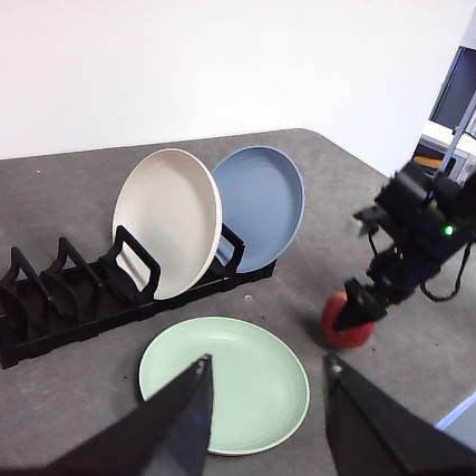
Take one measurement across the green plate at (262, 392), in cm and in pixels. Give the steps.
True size ~ 19.7 cm
Edge pixels: (165, 331), (291, 433)
Size in the image = sqrt((291 - 165)**2 + (433 - 331)**2) = 162 px
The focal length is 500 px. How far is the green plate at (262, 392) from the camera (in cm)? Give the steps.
Depth = focal length * true size / size in the image = 500 * 19.7 / 162 = 60.8 cm
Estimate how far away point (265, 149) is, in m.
0.775
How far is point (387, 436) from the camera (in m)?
0.088
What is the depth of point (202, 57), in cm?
101.8
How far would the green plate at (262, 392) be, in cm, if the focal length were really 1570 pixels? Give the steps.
Depth = focal length * true size / size in the image = 1570 * 19.7 / 162 = 190.9 cm
